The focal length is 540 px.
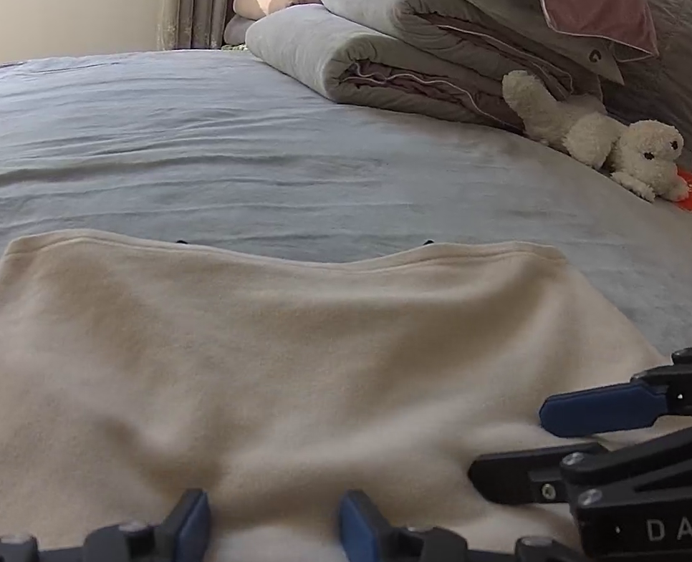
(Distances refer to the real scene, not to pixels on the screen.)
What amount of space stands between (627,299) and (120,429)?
37.1 cm

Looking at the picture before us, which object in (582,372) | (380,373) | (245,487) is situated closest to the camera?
(245,487)

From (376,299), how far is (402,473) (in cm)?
11.2

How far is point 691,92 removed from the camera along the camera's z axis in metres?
0.87

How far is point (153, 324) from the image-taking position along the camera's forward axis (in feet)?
0.69

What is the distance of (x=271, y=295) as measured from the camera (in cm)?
24.7

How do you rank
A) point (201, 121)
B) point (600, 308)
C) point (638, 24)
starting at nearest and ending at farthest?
point (600, 308) → point (201, 121) → point (638, 24)

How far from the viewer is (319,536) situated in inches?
5.42

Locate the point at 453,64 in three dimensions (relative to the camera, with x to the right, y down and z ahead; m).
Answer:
(0.192, -0.378, 0.862)

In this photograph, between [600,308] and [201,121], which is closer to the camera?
[600,308]

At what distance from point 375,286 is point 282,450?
128 millimetres

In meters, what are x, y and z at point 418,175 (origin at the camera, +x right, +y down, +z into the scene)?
(0.076, -0.110, 0.543)

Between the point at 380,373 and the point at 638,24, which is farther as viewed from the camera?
the point at 638,24

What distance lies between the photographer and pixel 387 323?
0.24 meters

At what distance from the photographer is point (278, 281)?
259mm

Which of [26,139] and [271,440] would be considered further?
[26,139]

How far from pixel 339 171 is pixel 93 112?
362mm

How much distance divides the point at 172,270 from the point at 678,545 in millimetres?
230

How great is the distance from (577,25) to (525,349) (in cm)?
70.0

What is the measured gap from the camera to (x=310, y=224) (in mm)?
383

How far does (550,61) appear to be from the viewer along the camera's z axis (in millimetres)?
900

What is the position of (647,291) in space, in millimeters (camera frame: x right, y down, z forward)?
(260, -3, 410)

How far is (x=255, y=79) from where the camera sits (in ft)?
3.23
